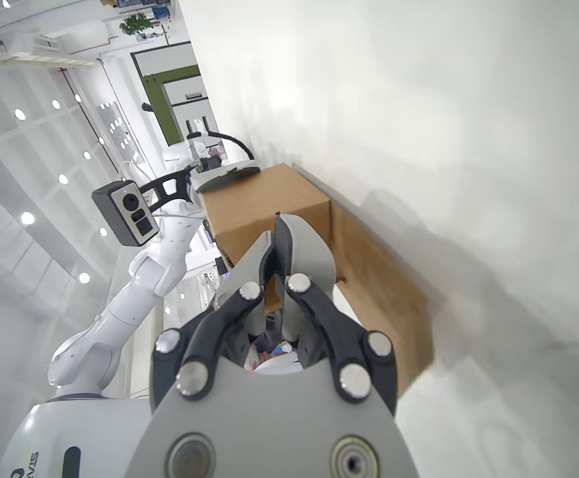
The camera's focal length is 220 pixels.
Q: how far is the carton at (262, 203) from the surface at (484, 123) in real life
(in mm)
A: The carton at (262, 203) lies at a distance from the surface at (484, 123) of about 117 millimeters.
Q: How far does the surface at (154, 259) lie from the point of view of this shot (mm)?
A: Looking through the camera, the surface at (154, 259) is about 473 millimeters away.
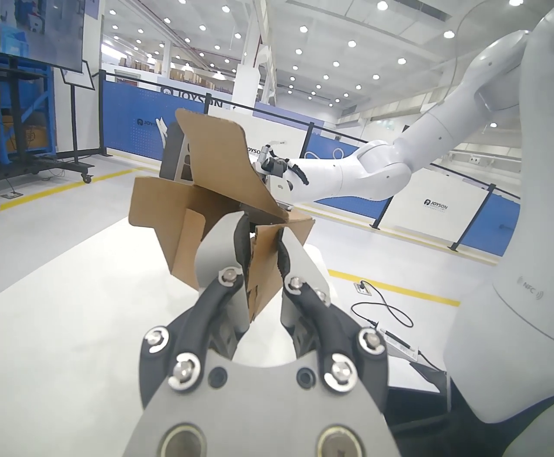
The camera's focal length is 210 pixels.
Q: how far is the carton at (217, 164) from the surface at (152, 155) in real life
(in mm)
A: The carton at (217, 164) lies at a distance from the surface at (152, 155) of about 3581 millimeters.
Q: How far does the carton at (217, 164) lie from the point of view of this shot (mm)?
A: Looking through the camera, the carton at (217, 164) is about 123 millimeters away.
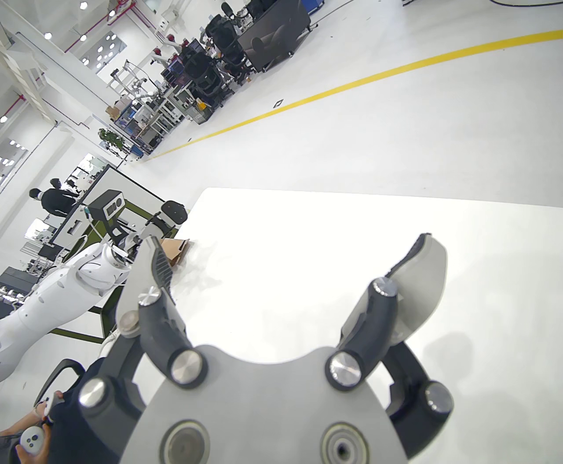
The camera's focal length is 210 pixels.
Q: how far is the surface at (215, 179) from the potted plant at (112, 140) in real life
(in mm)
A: The surface at (215, 179) lies at a distance from the potted plant at (112, 140) of about 4171 millimeters.
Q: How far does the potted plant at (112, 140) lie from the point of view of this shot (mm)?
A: Looking through the camera, the potted plant at (112, 140) is about 4752 millimeters away.
